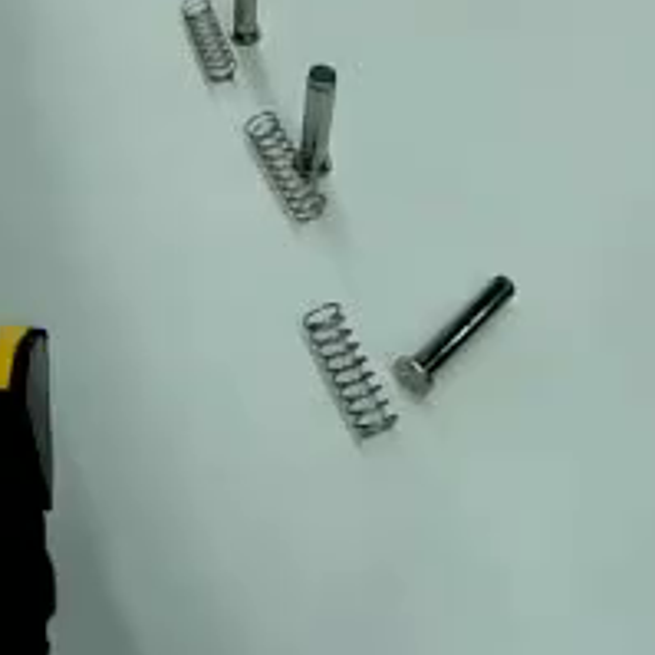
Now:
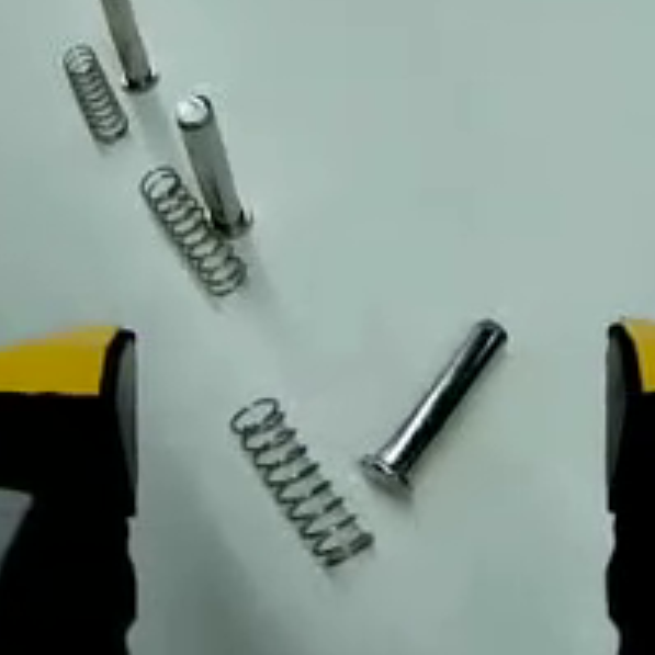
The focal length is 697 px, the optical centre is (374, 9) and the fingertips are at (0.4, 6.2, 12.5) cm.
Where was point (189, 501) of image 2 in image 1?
[262, 373]
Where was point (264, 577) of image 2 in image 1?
[313, 439]
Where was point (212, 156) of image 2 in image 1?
[321, 114]
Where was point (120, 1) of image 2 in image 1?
out of view
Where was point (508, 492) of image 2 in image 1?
[500, 404]
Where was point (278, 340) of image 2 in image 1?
[343, 261]
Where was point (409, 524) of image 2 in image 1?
[425, 415]
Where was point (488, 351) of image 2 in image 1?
[500, 299]
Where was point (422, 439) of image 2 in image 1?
[447, 353]
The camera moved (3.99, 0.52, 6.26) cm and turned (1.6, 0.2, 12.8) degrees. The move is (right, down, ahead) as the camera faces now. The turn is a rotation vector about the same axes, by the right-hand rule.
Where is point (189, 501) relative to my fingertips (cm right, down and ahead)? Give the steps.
Match in image 1: (262, 373)
Lens distortion: too large to triangulate
Estimated depth: about 15.3 cm
Right of the camera: about -5.1 cm
Down from the camera: about 13.7 cm
From the fingertips = (right, down, depth) - fingertips = (-5.1, 13.7, 15.3) - (0.4, 6.2, 12.5) = (-5.5, 7.5, 2.8) cm
If I closed now, would that point be between the fingertips? no
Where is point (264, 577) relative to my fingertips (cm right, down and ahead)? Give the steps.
Match in image 1: (313, 439)
Lens distortion: too large to triangulate
Estimated depth: about 13.5 cm
Right of the camera: about -2.8 cm
Down from the camera: about 14.8 cm
From the fingertips = (right, down, depth) - fingertips = (-2.8, 14.8, 13.5) - (0.4, 6.2, 12.5) = (-3.2, 8.6, 1.0) cm
If I closed now, would that point be between the fingertips? no
